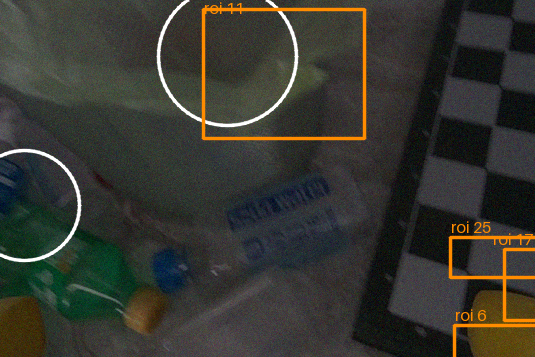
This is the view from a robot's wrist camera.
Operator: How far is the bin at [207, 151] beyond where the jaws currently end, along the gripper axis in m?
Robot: around 0.17 meters
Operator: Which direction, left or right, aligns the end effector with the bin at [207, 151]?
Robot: left
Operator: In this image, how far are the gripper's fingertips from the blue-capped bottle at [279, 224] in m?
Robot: around 0.21 meters
